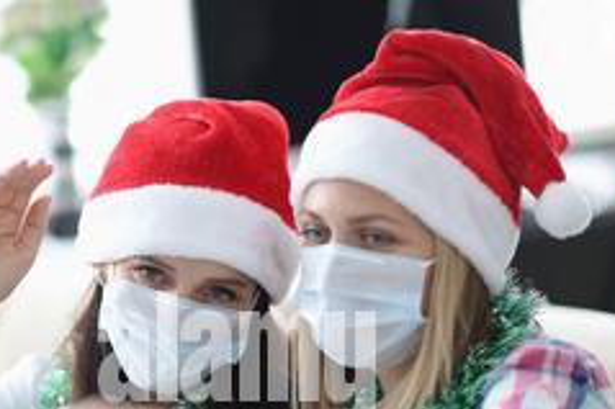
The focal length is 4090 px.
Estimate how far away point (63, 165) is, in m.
7.462
